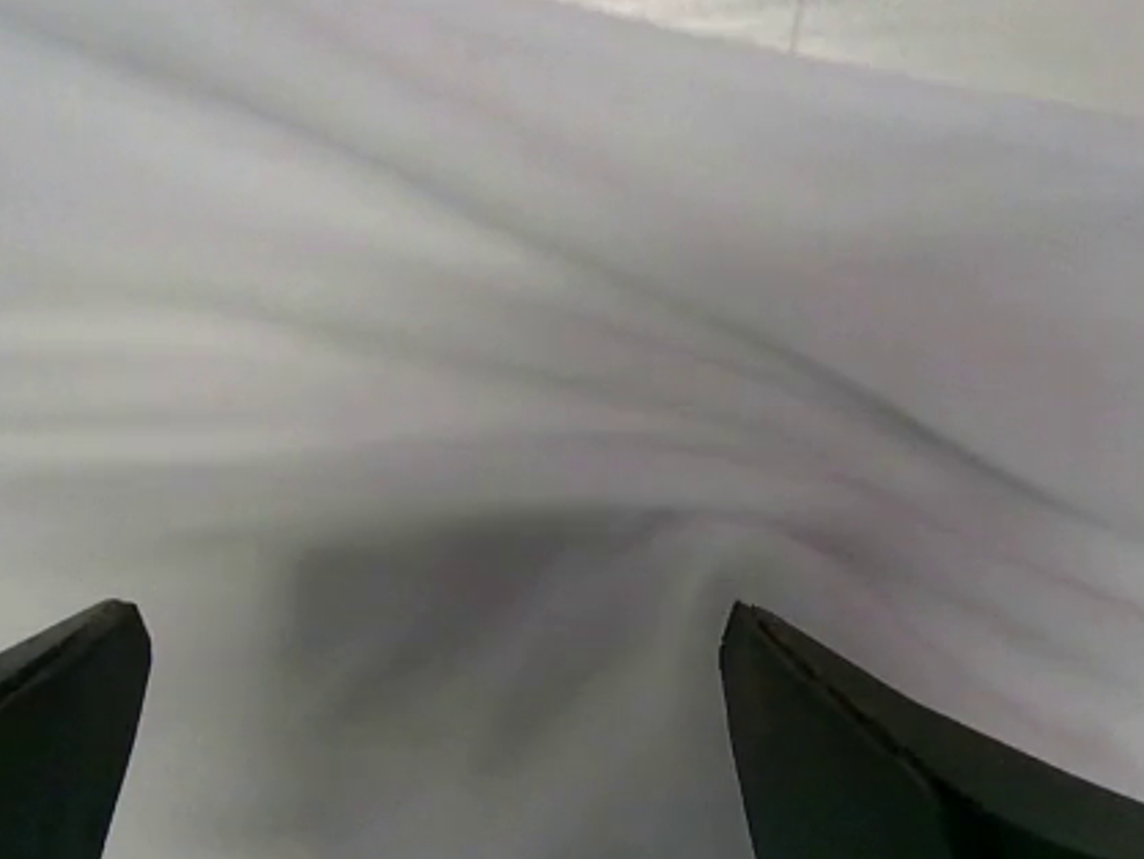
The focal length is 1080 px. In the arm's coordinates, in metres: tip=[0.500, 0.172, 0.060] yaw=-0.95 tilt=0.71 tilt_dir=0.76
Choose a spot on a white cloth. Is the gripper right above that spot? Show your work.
White cloth: pixel (78, 245)
Going straight down, the gripper lands at: (471, 560)
Offset right in the picture ≈ -0.070 m
Offset up in the picture ≈ 0.054 m
Picture right, in the arm's axes = (cos(yaw), sin(yaw)) = (cos(-0.95), sin(-0.95)) = (0.582, -0.813)
Picture up, in the arm's axes = (-sin(yaw), cos(yaw)) = (0.813, 0.582)
Move = offset right * picture right + offset up * picture up = -0.070 * (0.582, -0.813) + 0.054 * (0.813, 0.582) = (0.003, 0.088) m
New position = tip + move = (0.500, 0.172) + (0.003, 0.088) = (0.503, 0.260) m
Length of the move = sqrt(0.003^2 + 0.088^2) = 0.088 m
Lined up (within 0.02 m)? 0.088 >= 0.02, so no
